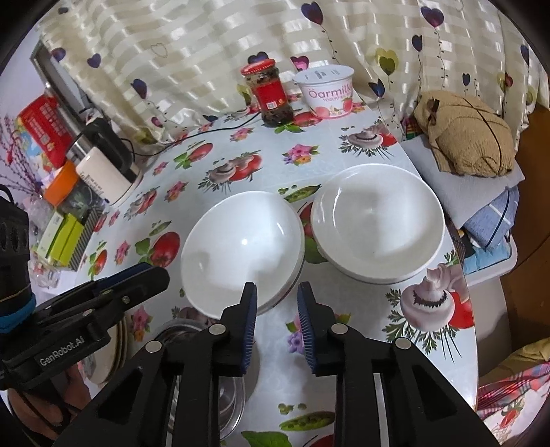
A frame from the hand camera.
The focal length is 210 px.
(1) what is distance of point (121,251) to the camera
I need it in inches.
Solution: About 13.7 in from the camera.
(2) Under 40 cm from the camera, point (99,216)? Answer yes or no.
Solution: No
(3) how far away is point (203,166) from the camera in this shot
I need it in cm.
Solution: That's 39.0 cm.
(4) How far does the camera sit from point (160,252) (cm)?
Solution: The camera is 30.0 cm from point (160,252).
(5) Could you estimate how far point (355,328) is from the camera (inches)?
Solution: Looks like 6.4 in.
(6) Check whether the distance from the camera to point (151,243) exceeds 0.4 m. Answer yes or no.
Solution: No
